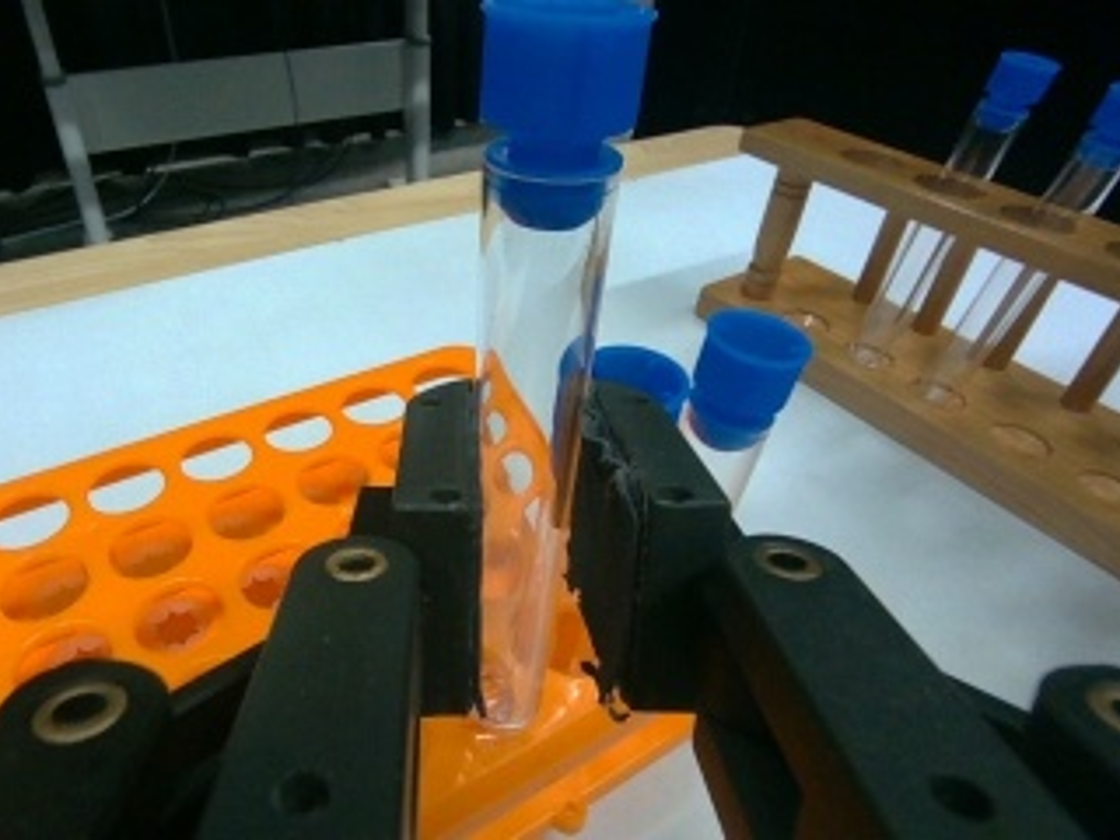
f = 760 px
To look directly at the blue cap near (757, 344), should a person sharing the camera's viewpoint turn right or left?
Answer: right
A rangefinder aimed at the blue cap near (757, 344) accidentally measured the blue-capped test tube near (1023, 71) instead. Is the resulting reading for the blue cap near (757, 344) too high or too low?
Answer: too high
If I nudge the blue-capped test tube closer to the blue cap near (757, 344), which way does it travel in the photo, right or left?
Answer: left
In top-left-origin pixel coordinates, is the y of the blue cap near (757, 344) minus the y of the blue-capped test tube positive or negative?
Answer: positive
